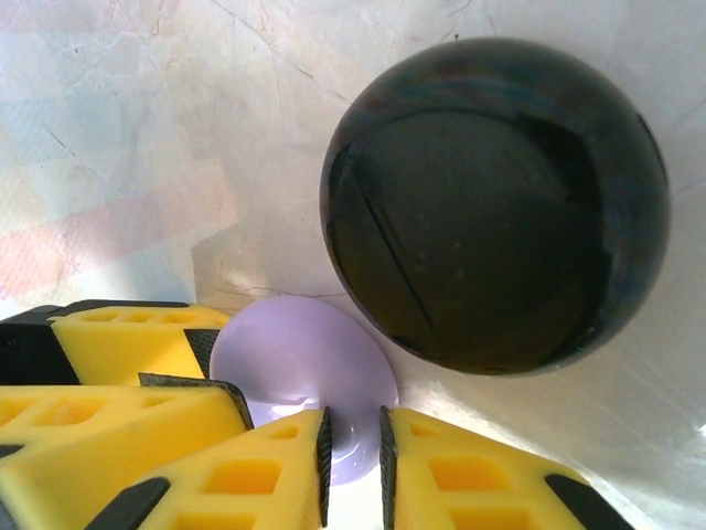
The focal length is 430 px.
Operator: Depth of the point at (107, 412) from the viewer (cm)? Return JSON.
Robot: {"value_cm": 8.0}
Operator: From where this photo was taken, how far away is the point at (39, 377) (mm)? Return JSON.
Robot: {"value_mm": 122}
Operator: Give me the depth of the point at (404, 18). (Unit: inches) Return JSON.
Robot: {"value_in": 2.7}
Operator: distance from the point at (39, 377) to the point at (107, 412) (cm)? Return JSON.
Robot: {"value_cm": 6.1}
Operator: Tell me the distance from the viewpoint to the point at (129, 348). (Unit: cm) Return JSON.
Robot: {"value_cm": 12.2}
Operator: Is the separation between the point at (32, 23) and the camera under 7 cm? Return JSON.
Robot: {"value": false}
